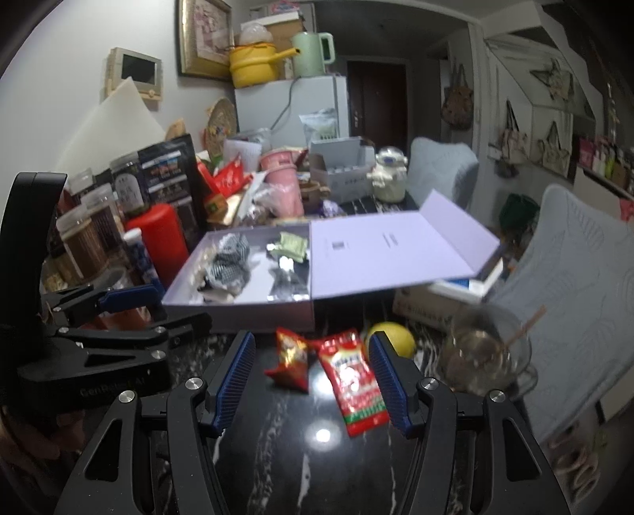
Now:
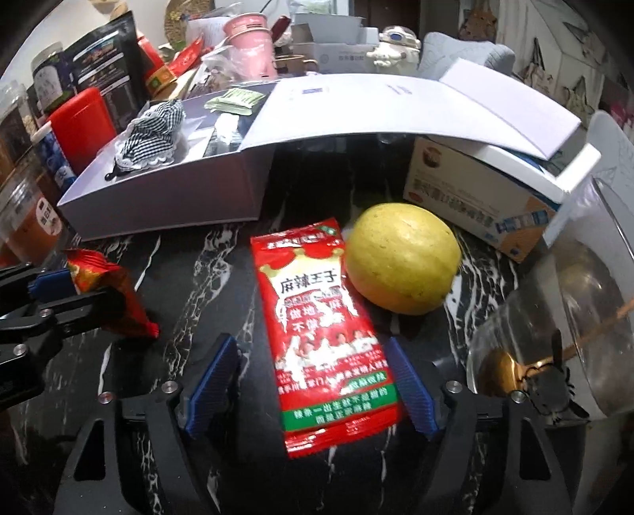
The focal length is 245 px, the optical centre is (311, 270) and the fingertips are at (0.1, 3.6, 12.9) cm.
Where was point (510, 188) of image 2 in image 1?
[448, 302]
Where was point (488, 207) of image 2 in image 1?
[438, 312]
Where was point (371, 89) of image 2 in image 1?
[373, 240]
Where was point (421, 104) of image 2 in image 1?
[405, 251]
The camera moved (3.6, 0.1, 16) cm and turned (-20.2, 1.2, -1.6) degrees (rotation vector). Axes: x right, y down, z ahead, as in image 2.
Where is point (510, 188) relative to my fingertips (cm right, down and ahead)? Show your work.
Match in image 1: (448, 302)
Lens distortion: too large to triangulate
Estimated depth ≈ 11.6 cm
Right of the camera ≈ 13.2 cm
Down from the camera ≈ -5.5 cm
Offset = (right, down, depth) − fingertips = (13.2, -5.5, 11.6) − (0.1, 3.6, 12.9) = (13.1, -9.1, -1.3) cm
If I closed now, would that point be between the fingertips? no
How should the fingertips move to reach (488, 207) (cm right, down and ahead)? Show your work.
Match in image 1: (438, 312)
Lens distortion: too large to triangulate
Estimated depth ≈ 13.7 cm
Right of the camera ≈ 12.6 cm
Down from the camera ≈ -4.5 cm
Offset = (right, down, depth) − fingertips = (12.6, -4.5, 13.7) − (0.1, 3.6, 12.9) = (12.5, -8.1, 0.8) cm
If I closed now, would that point be between the fingertips? no
